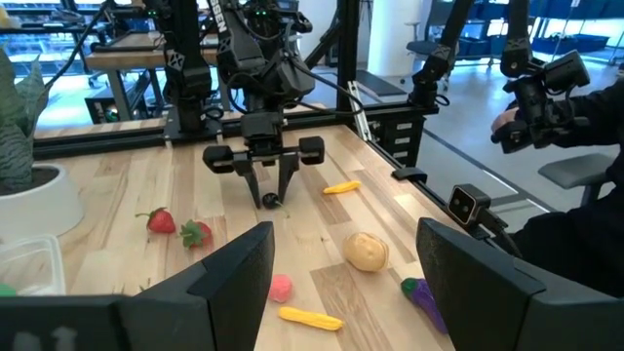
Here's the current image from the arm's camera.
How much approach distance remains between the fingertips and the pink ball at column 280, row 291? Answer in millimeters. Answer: 177 millimeters or so.
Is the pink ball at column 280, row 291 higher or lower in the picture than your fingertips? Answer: In the picture, the pink ball at column 280, row 291 appears lower than the fingertips.
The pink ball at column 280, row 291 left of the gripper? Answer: Yes.
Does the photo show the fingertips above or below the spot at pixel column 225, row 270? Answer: The fingertips appear above the spot at pixel column 225, row 270 in the photo.
